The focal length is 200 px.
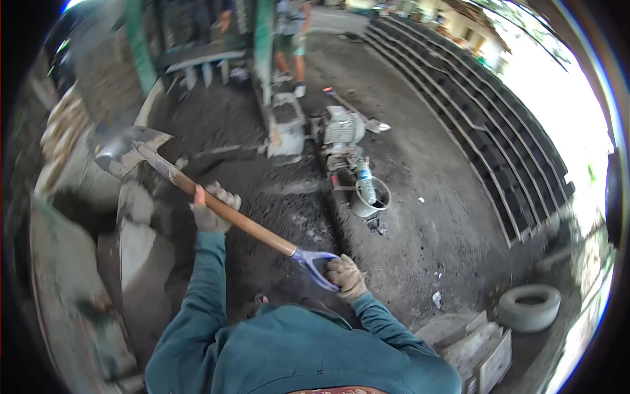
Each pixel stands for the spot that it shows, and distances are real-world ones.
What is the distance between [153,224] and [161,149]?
73.7 centimetres

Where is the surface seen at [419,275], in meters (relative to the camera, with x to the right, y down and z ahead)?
(0.798, 0.569, 1.278)

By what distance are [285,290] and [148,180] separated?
1.379m

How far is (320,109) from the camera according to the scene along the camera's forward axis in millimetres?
2031

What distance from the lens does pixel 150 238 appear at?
3.194 feet

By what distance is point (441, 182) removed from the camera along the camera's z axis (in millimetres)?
1764

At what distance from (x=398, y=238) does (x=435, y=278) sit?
18.30 inches

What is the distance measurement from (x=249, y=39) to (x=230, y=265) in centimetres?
158.9

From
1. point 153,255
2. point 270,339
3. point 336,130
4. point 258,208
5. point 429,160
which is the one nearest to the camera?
point 270,339

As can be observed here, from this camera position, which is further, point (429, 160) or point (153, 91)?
point (429, 160)

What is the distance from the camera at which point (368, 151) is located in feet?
5.964

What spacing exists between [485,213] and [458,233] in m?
0.636

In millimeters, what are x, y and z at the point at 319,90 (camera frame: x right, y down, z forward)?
(81, -1317, 2214)

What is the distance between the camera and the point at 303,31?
161.0cm

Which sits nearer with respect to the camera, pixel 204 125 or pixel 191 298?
pixel 191 298

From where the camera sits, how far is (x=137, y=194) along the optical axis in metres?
1.012

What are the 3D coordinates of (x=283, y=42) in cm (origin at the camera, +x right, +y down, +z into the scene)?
(-31.1, -167.6, 168.2)

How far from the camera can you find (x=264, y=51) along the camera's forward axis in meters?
0.827

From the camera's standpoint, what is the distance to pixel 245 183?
155.0 cm

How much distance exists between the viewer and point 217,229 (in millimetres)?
463

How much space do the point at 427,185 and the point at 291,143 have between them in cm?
132.5

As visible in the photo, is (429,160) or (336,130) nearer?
(336,130)

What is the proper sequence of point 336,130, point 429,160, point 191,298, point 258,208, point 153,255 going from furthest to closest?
point 429,160
point 258,208
point 336,130
point 153,255
point 191,298
